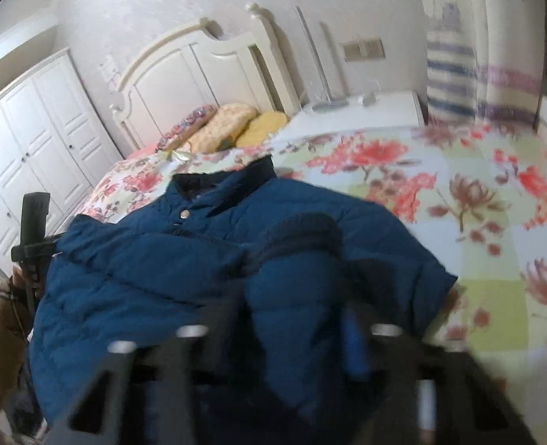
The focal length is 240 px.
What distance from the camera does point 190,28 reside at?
0.87 m

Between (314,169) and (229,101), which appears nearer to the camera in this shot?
(314,169)

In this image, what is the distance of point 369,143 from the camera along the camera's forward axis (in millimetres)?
311

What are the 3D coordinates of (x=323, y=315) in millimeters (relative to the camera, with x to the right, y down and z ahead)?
(20, 39, 96)

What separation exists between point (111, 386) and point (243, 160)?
39.9 centimetres

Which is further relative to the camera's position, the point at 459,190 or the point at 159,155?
the point at 159,155

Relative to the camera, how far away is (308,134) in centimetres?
76.4

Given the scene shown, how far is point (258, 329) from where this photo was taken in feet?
0.33

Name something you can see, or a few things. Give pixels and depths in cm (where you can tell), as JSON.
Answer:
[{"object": "dark knit cuff", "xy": [303, 229]}, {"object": "jacket", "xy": [141, 277]}, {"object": "white wardrobe", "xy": [26, 138]}, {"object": "bedspread", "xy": [508, 241]}, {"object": "white headboard", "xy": [196, 67], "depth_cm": 106.3}]

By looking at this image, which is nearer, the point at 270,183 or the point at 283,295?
the point at 283,295

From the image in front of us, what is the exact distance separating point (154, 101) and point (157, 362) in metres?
1.71

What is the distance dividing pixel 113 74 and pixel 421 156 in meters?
2.07

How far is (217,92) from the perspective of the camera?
114.9cm

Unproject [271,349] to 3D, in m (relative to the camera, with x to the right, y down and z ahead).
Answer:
(-0.002, 0.052, 0.093)

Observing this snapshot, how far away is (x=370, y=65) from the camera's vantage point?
2.592ft

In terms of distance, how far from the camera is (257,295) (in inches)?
4.34

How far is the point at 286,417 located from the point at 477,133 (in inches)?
14.97

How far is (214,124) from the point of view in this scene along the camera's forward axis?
1.02 m
